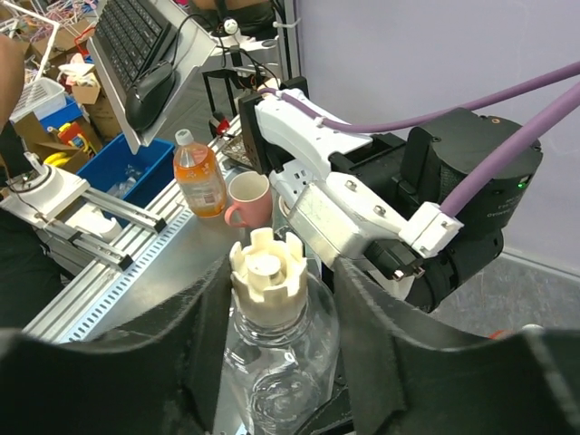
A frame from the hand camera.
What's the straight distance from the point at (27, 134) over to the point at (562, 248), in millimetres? 2387 millimetres
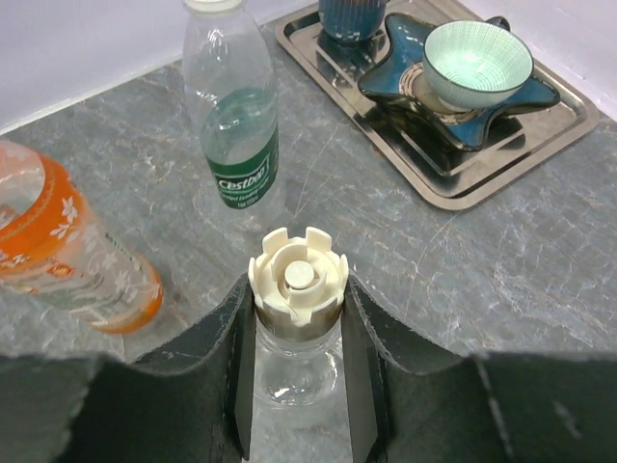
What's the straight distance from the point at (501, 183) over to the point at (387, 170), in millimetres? 117 millimetres
